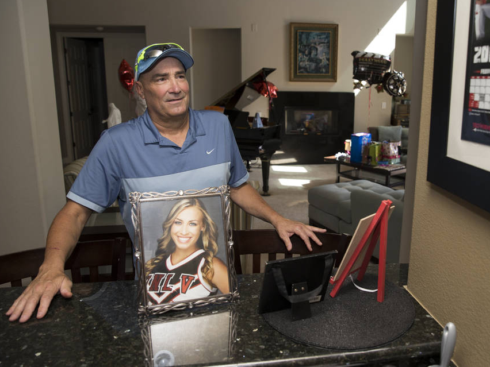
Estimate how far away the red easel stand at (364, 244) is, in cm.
106.2
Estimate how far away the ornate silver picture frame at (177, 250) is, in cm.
105.1
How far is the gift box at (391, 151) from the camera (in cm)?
616.4
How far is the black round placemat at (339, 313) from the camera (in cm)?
101.4
